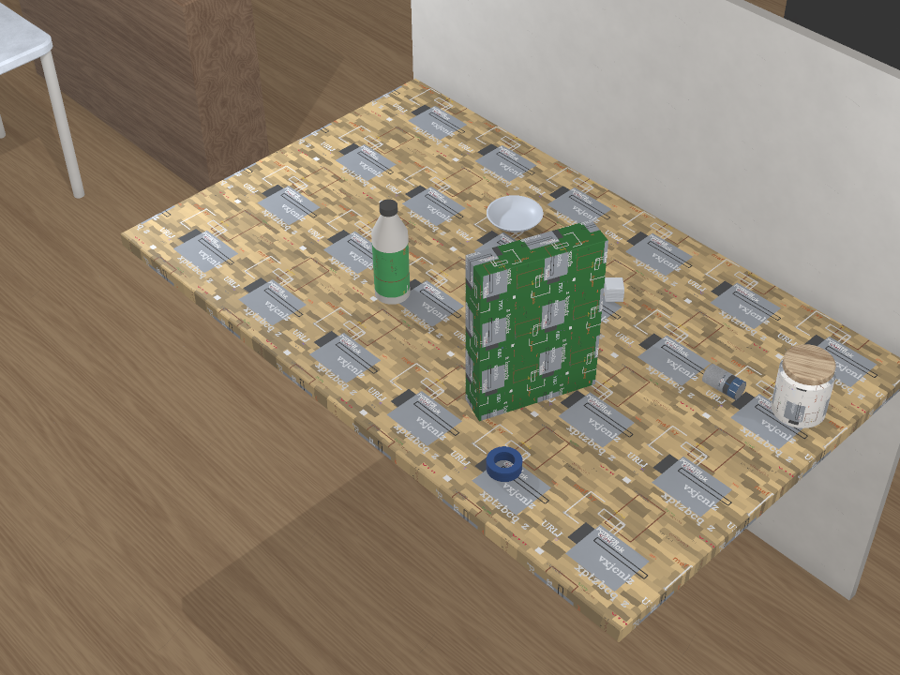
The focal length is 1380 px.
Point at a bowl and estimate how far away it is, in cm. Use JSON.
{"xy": [515, 213], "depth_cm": 251.7}
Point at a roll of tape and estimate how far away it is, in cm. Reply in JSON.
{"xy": [503, 472], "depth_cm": 204.5}
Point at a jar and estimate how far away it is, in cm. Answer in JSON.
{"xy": [803, 386], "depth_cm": 206.8}
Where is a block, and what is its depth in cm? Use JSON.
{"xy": [614, 290], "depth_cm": 232.6}
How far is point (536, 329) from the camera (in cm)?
206.1
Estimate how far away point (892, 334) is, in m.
2.24
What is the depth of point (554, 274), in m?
2.00
